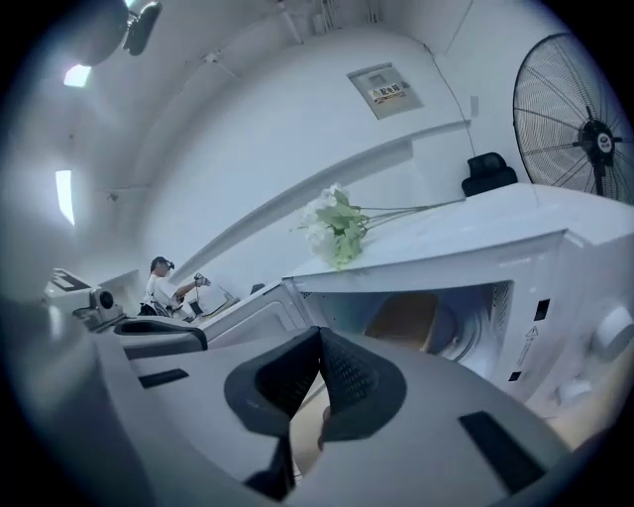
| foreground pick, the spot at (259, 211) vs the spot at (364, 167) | The spot at (364, 167) |
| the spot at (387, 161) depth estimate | 1.05m |
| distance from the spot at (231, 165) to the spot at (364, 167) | 1.27m |
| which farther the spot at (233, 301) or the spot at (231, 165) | The spot at (233, 301) |
